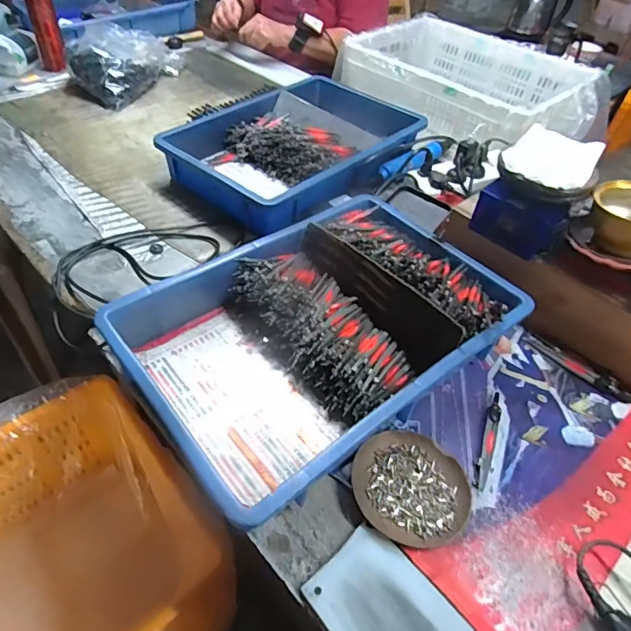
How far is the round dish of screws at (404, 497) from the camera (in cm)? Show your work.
Edges: (352, 489), (471, 489)
True size ≈ 11.8 cm
Apparent size = 471 - 352 = 119 px
Focal length ≈ 470 px
Distance from the camera = focal length × true size / apparent size = 470 × 11.8 / 119 = 46.6 cm
